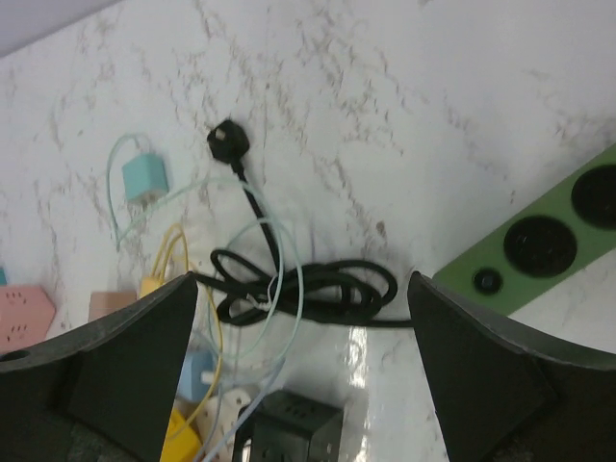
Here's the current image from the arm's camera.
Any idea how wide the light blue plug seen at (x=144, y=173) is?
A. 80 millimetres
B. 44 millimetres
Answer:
B
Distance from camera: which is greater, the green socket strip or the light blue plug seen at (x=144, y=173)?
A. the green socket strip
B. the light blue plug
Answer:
B
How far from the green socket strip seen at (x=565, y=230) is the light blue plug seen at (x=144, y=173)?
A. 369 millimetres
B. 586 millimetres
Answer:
A
